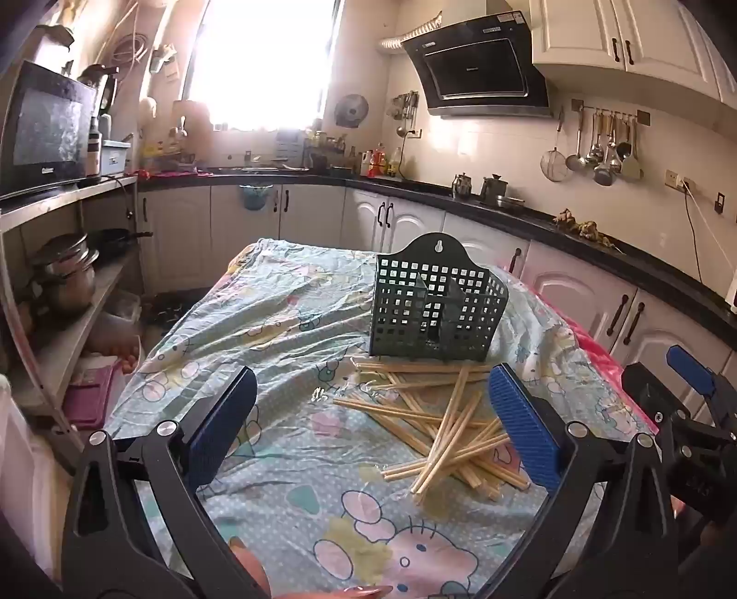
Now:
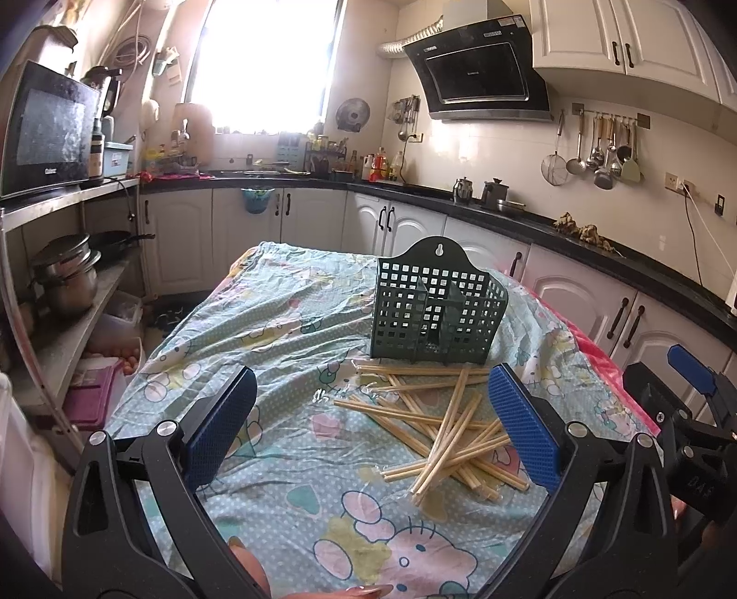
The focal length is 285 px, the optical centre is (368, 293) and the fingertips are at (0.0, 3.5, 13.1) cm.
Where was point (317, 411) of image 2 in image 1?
[316, 409]
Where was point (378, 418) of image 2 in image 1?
[378, 416]
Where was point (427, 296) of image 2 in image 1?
[427, 293]
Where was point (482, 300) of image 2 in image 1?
[482, 297]
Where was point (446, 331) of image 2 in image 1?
[445, 328]
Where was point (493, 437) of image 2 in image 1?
[493, 435]
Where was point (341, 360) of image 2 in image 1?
[340, 358]
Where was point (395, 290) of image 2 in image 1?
[394, 287]
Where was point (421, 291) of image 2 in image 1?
[420, 288]
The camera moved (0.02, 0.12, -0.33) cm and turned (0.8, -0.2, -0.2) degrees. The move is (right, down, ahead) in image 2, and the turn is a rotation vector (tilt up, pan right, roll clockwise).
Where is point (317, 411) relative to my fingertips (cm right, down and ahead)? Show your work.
In image 1: (316, 409)
Lens distortion: small
Without the rotation = (316, 409) rotated by (-0.8, 0.2, 0.2) degrees = (316, 413)
Shift in y = 413 − 411 = 2 px, too small to triangulate
Depth ≈ 28.0 cm
Right of the camera ≈ -5.4 cm
Down from the camera ≈ 12.4 cm
Offset = (right, down, depth) − fingertips = (-5.4, 12.4, 28.0) − (0.0, 3.5, 13.1) = (-5.4, 8.9, 14.9) cm
Would closing now pinch that exact spot? no
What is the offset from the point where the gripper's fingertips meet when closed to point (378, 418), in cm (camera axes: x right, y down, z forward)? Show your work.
In image 1: (378, 416)
Lens distortion: small
Without the rotation = (378, 416) rotated by (-0.8, 0.2, 0.2) degrees = (379, 421)
Shift in y = 421 − 418 = 3 px, too small to triangulate
Depth ≈ 27.8 cm
Right of the camera ≈ 1.1 cm
Down from the camera ≈ 13.0 cm
Offset = (right, down, depth) − fingertips = (1.1, 13.0, 27.8) − (0.0, 3.5, 13.1) = (1.1, 9.5, 14.7) cm
Would closing now pinch that exact spot? no
